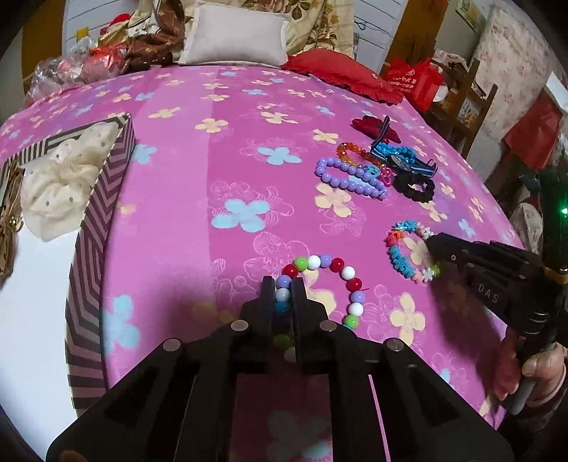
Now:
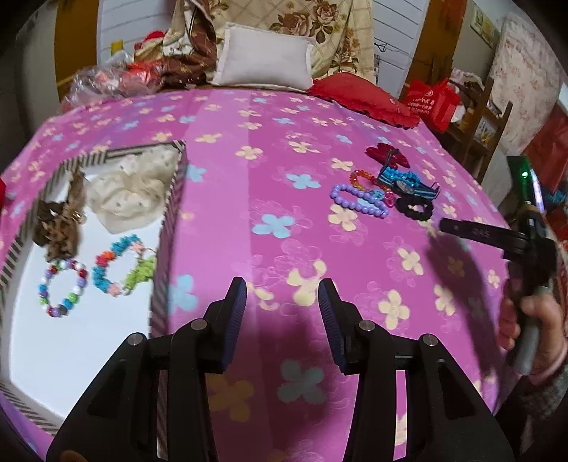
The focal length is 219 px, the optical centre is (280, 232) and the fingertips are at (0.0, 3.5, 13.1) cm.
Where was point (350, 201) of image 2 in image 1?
[340, 179]
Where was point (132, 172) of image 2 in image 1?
[64, 160]
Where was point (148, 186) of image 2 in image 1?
[78, 174]
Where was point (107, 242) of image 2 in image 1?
[40, 252]
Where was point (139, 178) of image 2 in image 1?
[67, 166]
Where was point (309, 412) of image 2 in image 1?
out of view
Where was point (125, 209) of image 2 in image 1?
[54, 208]
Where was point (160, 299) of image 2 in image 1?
[89, 322]
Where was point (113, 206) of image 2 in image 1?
[43, 205]
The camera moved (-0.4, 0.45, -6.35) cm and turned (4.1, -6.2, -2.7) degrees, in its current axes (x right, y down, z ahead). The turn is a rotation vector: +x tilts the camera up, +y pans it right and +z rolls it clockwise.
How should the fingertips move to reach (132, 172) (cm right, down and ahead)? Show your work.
Match in image 1: (64, 160)
Lens distortion: too large to triangulate
Depth ≈ 19.4 cm
Right of the camera ≈ -16.4 cm
Down from the camera ≈ -6.5 cm
From the fingertips = (right, down, depth) - fingertips = (-16.4, -6.5, 19.4) - (0.0, 3.5, 13.1) = (-16.4, -10.0, 6.3) cm
If I closed now, would that point be between the fingertips? no
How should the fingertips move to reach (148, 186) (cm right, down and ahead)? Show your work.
Match in image 1: (78, 174)
Lens distortion: too large to triangulate
Depth ≈ 19.1 cm
Right of the camera ≈ -13.5 cm
Down from the camera ≈ -4.7 cm
From the fingertips = (right, down, depth) - fingertips = (-13.5, -4.7, 19.1) - (0.0, 3.5, 13.1) = (-13.5, -8.2, 6.0) cm
If I closed now, would that point be between the fingertips? no
